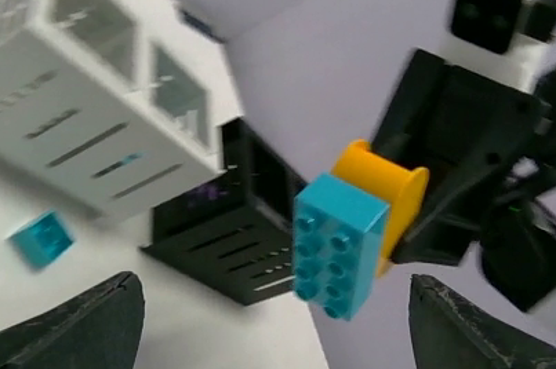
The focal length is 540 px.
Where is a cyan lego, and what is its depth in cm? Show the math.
Location: (338, 218)
Endpoints: (294, 237), (379, 256)
Size in the image = √((379 - 294)² + (256 - 237)²) = 87 px
True size ≈ 3.6 cm
Depth = focal length · true size / size in the image = 540 · 3.6 / 87 = 22.3 cm
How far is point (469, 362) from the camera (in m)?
0.097
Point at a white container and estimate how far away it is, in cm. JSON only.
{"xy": [57, 81], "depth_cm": 34.8}
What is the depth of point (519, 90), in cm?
28.7
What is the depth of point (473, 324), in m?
0.103
